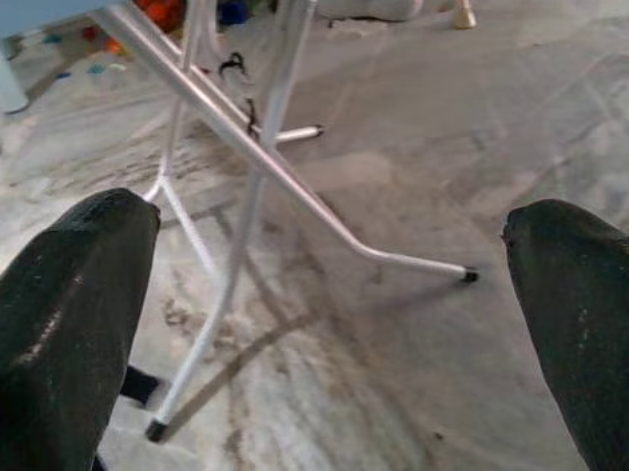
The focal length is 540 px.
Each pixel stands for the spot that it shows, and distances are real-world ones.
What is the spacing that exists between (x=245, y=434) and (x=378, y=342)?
0.259 m

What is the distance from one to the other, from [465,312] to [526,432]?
8.17 inches

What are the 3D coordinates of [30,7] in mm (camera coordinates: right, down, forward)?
(-150, -120, 272)

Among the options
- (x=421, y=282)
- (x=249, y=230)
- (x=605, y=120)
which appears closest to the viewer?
(x=249, y=230)

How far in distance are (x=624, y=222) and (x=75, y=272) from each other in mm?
1150

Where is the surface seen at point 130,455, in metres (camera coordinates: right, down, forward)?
(-0.283, 0.336, 0.848)

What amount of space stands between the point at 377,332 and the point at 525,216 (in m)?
0.862

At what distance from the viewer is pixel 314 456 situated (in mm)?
819

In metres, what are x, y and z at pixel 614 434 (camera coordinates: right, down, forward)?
(0.039, 0.026, 0.073)

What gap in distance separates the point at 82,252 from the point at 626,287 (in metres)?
0.069

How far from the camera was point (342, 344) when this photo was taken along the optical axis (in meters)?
0.932

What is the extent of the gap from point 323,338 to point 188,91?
0.513 m

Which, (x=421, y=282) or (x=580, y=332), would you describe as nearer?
(x=580, y=332)

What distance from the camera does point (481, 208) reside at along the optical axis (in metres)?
1.106

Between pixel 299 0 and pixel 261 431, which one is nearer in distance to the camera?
pixel 299 0

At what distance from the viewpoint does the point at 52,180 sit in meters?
1.336

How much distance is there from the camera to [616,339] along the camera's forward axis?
71mm

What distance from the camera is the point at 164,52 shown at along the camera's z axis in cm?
56.9

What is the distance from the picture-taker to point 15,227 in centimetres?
123.3

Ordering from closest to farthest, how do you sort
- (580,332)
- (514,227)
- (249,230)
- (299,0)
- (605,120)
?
(580,332), (514,227), (299,0), (249,230), (605,120)

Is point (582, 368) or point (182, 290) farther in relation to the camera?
point (182, 290)

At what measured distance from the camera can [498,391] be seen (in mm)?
853

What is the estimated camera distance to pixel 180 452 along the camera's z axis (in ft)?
2.765
